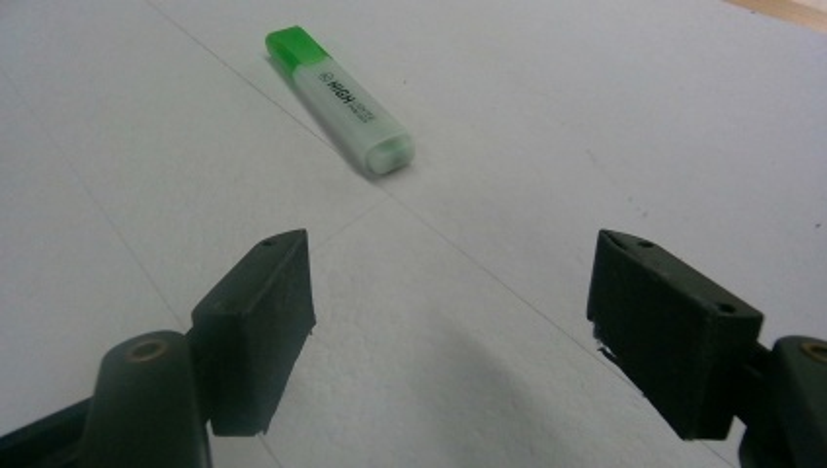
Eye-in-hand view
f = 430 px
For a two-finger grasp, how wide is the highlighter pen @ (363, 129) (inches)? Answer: 0.9in.
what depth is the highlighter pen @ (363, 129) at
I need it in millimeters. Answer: 187mm.
